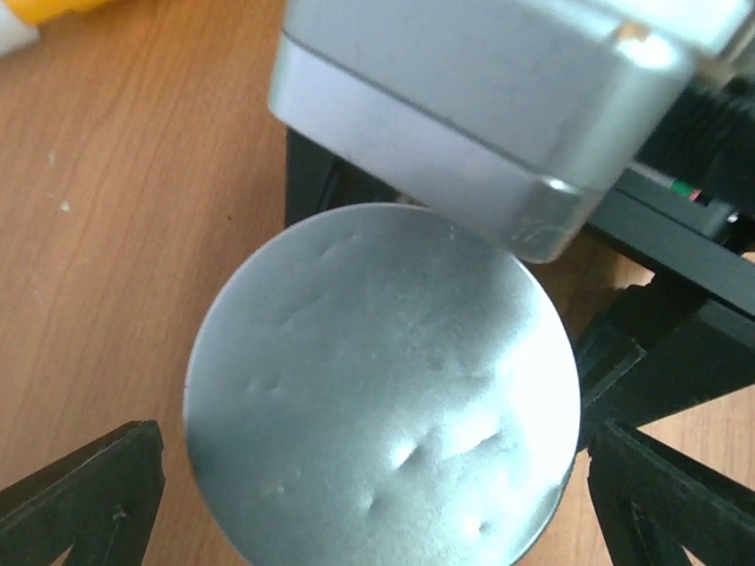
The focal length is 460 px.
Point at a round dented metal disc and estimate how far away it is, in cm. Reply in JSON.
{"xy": [378, 389], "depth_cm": 9.5}
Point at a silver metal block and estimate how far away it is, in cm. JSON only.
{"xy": [472, 106], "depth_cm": 4.7}
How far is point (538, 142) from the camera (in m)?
0.05
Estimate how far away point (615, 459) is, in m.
0.08
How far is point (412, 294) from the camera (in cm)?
9.9
